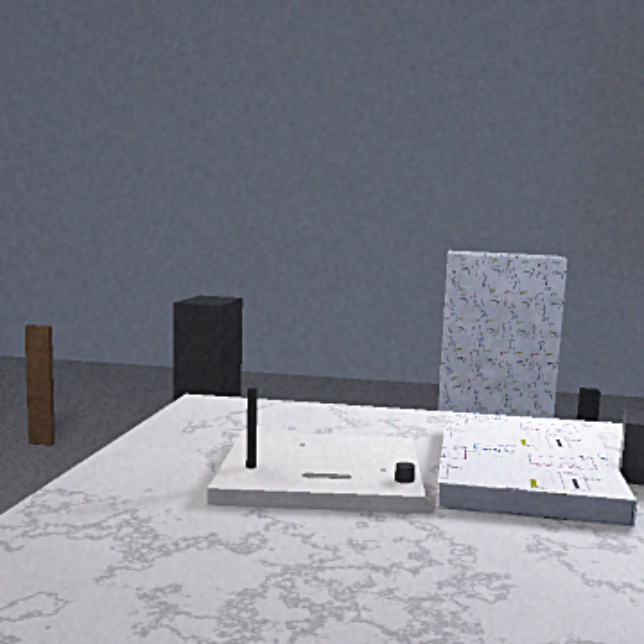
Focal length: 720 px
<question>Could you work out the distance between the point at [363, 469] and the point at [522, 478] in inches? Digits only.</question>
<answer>4.9</answer>
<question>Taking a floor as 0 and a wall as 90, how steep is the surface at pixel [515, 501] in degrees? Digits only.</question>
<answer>89</answer>
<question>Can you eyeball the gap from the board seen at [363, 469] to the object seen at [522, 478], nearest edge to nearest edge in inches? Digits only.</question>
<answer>0.4</answer>
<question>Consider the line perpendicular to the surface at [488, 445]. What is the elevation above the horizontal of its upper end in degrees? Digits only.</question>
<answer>90</answer>
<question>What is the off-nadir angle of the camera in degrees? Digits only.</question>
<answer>82</answer>
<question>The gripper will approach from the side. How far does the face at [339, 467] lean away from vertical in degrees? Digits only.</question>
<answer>88</answer>
